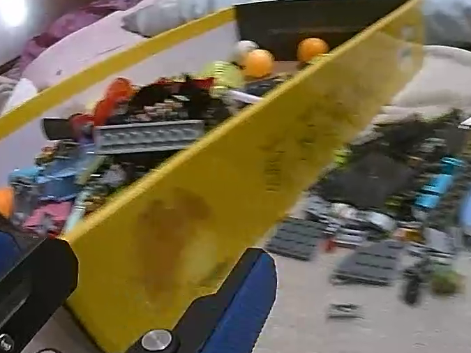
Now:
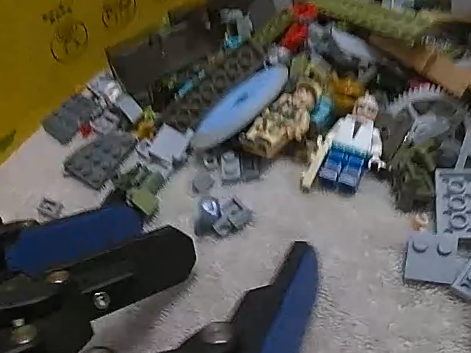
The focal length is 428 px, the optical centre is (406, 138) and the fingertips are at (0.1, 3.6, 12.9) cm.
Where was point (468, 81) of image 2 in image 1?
out of view
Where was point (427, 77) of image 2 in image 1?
out of view
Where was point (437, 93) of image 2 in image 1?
out of view
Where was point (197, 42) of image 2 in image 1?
[395, 166]
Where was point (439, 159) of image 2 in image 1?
out of view
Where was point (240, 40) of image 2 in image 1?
[455, 160]
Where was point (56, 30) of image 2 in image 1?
[270, 161]
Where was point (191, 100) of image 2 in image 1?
[441, 207]
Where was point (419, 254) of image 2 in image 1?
out of view
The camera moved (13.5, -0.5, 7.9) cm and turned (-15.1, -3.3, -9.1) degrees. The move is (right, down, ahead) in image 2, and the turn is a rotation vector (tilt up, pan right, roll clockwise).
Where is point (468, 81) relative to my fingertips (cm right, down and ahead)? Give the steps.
Match in image 1: out of view, so can't triangulate
Depth ≈ 17.1 cm
Right of the camera = (x − centre x) × depth ÷ focal length = (468 − 406) × 17.1 ÷ 428 = 2.5 cm
Down from the camera = (y − centre y) × depth ÷ focal length = (81 − 138) × 17.1 ÷ 428 = -2.3 cm
Offset = (right, down, depth) − fingertips = (2.5, -2.3, 17.1) − (0.1, 3.6, 12.9) = (2.4, -5.9, 4.2) cm
Is that point where the fingertips would close? no
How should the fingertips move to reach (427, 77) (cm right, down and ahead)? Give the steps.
Match in image 1: out of view, so can't triangulate
Depth ≈ 18.4 cm
Right of the camera = (x − centre x) × depth ÷ focal length = (427 − 406) × 18.4 ÷ 428 = 0.9 cm
Down from the camera = (y − centre y) × depth ÷ focal length = (77 − 138) × 18.4 ÷ 428 = -2.6 cm
Offset = (right, down, depth) − fingertips = (0.9, -2.6, 18.4) − (0.1, 3.6, 12.9) = (0.8, -6.2, 5.5) cm
Is that point where the fingertips would close? no
